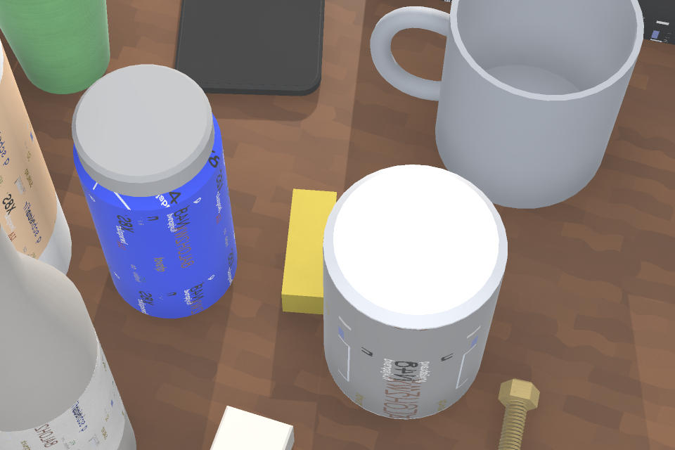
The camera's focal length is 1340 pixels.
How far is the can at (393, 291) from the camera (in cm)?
55.1
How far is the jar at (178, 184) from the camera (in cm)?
56.1
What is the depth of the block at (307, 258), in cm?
65.4
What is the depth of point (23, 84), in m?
0.700
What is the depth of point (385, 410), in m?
0.602
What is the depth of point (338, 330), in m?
0.561
